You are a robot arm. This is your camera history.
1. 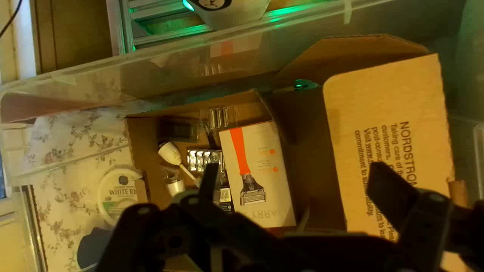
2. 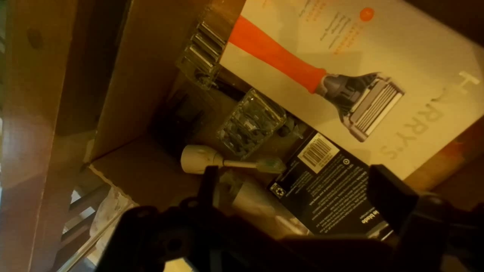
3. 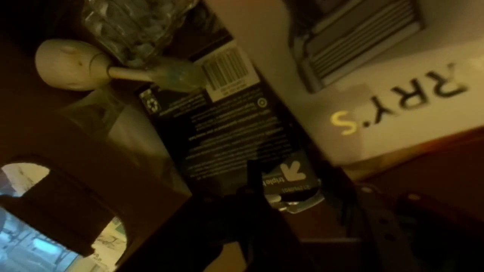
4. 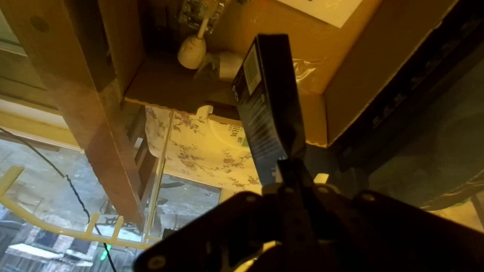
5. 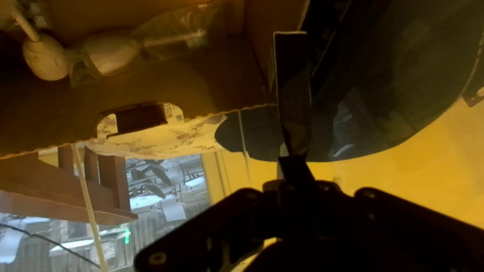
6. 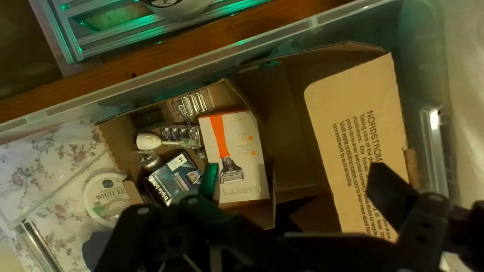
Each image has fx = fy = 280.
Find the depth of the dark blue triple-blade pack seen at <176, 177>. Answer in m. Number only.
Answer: 0.581
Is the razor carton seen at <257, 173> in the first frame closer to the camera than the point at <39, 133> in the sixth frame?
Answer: Yep
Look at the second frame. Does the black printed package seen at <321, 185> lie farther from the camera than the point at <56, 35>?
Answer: Yep
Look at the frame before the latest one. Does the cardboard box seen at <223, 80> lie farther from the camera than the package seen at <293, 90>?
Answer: Yep
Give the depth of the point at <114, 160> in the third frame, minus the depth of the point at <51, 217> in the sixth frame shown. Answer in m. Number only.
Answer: -0.448
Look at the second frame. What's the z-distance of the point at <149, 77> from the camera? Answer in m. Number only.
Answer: 0.268
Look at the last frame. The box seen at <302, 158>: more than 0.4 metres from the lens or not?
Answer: Yep
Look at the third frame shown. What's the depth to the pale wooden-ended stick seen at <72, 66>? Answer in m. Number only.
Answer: 0.176
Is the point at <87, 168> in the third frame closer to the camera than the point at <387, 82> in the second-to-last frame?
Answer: Yep
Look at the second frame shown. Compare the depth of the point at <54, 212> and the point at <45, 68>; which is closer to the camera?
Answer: point at <45, 68>
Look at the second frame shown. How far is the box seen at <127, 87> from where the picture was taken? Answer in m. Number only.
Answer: 0.252
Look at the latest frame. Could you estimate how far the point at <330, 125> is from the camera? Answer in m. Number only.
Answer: 0.287
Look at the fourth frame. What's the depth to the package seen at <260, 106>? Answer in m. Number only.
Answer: 0.173
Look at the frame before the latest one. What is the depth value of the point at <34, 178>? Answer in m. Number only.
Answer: 0.358
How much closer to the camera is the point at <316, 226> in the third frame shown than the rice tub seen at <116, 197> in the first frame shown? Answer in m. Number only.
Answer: 0.392
